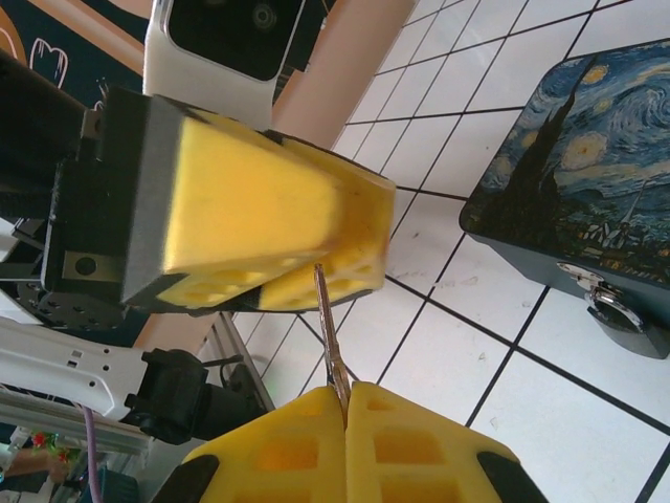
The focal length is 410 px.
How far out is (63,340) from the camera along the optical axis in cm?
40.1

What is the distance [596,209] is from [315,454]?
0.187 m

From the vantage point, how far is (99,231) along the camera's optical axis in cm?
13.2

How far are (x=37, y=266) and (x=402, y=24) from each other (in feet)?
2.346

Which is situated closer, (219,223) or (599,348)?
(219,223)

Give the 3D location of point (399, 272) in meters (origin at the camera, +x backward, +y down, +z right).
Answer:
(-0.418, 0.017, 0.065)

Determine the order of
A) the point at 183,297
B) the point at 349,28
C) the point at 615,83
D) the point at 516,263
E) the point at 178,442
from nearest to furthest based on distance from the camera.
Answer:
the point at 183,297 < the point at 615,83 < the point at 516,263 < the point at 178,442 < the point at 349,28

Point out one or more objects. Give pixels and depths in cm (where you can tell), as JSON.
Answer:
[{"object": "blue swirly tin", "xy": [571, 156], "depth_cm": 21.9}, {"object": "small shiny fitting", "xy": [605, 299], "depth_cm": 20.1}, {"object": "key", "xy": [331, 336]}]

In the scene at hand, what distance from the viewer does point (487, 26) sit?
50.2cm

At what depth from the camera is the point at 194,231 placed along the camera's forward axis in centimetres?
8.6

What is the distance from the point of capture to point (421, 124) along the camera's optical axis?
521 mm

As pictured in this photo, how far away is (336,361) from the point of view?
96mm

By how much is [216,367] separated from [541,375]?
0.524 metres

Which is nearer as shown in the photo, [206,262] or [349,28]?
[206,262]

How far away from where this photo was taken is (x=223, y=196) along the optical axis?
0.085 m

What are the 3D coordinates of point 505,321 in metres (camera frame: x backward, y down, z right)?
(-0.296, 0.047, 0.123)

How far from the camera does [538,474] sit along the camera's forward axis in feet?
0.767

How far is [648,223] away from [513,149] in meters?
0.102
